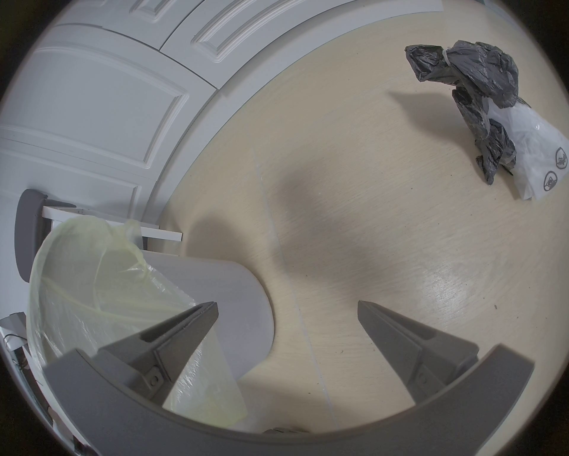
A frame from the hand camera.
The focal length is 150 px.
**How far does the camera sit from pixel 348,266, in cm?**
15.6 centimetres

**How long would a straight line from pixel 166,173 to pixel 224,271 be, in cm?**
52.6 centimetres

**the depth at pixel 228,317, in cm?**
13.6 centimetres

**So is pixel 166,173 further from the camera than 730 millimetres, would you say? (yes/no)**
No

